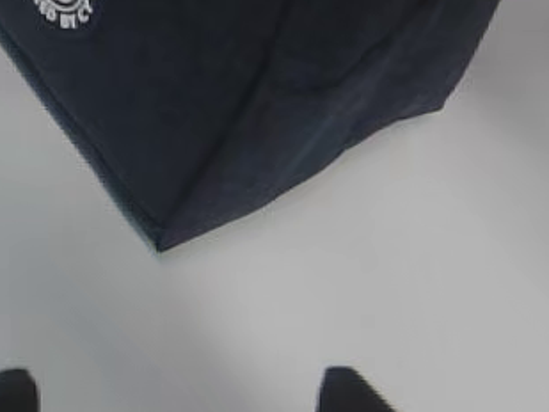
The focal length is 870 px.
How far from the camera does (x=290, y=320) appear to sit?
0.988 ft

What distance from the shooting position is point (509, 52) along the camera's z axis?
0.355m

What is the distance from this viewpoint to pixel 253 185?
0.880 ft

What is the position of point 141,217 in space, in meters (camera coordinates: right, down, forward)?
(-0.045, 0.004, 0.293)

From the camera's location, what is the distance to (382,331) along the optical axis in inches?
12.08

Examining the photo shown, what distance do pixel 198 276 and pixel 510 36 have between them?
0.159 m

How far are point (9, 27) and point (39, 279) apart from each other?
86 mm

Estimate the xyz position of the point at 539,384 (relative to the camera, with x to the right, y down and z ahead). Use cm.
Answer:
(8.8, 6.0, 31.2)

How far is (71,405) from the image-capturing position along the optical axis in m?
0.276

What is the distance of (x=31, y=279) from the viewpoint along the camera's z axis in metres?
0.287

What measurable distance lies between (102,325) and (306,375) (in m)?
0.070

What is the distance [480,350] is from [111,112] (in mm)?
150

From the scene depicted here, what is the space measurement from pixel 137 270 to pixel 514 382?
0.133 metres

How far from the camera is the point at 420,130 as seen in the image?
336 millimetres

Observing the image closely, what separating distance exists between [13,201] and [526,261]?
183 mm

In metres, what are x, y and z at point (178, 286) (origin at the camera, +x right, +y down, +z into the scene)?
(-0.033, 0.028, 0.297)

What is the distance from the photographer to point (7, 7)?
0.279 metres

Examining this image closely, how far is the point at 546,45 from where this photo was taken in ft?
1.179
